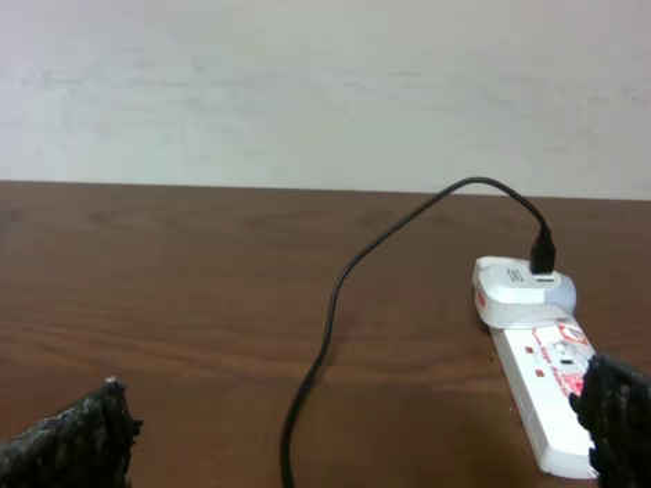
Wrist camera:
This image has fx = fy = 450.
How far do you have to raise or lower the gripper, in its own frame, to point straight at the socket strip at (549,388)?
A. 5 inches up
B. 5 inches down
B
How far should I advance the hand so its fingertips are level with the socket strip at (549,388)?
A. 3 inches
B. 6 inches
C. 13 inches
B
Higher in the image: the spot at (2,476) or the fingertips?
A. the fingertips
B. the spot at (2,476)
A
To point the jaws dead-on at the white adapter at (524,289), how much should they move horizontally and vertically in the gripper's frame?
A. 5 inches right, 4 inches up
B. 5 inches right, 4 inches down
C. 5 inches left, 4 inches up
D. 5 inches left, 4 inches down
B
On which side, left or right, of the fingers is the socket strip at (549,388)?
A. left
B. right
B
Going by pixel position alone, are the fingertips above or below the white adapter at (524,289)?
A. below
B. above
A
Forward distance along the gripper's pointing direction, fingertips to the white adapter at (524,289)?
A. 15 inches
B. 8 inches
B
